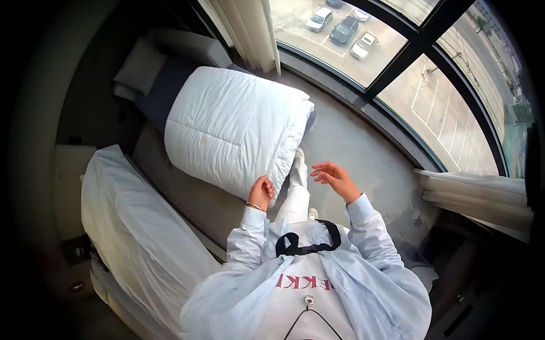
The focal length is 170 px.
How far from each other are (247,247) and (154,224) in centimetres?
103.1

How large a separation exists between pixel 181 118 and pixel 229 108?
0.867 ft

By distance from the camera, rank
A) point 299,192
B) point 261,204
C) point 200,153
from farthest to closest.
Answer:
point 299,192 > point 200,153 > point 261,204

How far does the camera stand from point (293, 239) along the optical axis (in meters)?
0.472

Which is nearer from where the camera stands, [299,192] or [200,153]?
[200,153]

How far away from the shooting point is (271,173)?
0.761m

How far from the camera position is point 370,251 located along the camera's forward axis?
0.341 m

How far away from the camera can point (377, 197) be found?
4.033 feet

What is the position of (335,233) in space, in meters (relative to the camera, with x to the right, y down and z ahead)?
(0.184, 0.199, 0.470)

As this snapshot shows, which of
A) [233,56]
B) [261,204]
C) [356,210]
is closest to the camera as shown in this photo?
[356,210]

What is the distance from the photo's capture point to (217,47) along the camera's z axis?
0.842 metres

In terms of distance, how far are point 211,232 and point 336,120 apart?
145.8 cm

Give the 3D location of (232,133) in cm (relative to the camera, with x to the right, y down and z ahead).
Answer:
(-18.2, -14.8, 75.5)

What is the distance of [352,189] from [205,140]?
0.663 metres

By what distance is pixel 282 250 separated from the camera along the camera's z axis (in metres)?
0.464

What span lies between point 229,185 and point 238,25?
93.2 cm

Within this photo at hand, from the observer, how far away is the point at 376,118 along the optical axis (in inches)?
44.22

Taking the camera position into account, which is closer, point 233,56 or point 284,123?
point 284,123

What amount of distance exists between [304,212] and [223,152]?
0.462 meters

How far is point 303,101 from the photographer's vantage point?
789 mm

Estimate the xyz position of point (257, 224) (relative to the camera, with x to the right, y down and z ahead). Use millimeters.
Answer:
(-44, 156, 449)

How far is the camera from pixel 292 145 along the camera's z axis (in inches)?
30.10

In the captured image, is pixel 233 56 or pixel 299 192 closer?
pixel 299 192
